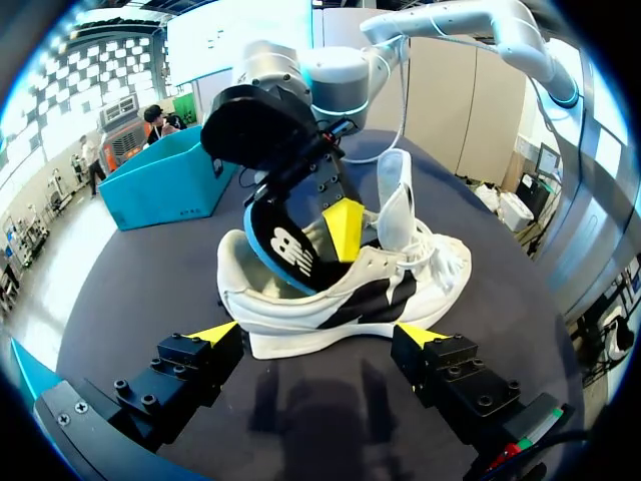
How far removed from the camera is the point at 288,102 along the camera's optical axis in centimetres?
16.2

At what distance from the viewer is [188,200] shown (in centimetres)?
34.6

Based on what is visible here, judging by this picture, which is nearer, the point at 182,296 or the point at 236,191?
the point at 182,296

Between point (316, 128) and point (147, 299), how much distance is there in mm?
325

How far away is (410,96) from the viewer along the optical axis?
5.124 ft

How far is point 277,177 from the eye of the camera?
17.7cm

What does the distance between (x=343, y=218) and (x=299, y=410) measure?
176mm

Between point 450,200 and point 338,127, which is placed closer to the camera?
point 338,127

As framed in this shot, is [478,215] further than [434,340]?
Yes

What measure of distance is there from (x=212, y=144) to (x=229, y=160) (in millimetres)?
25

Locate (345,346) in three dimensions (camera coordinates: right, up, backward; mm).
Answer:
(28, -106, -204)

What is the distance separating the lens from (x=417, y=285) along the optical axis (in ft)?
0.593

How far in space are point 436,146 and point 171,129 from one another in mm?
2783

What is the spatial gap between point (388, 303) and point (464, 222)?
31.2 centimetres

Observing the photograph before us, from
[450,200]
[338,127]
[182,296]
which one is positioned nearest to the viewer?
[338,127]

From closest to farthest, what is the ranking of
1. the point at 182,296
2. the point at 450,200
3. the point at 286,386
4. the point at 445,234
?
the point at 286,386
the point at 182,296
the point at 445,234
the point at 450,200

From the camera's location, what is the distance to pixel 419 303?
7.09 inches

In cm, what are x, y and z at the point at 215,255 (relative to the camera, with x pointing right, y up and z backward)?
(-16.1, -1.5, -30.4)

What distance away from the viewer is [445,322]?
8.36 inches

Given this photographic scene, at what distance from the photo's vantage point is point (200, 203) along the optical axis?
14.08 inches

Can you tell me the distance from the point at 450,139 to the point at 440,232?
227.0cm

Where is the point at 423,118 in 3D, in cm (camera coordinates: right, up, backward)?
(107.9, 131.0, -170.9)

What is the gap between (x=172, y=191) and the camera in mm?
327
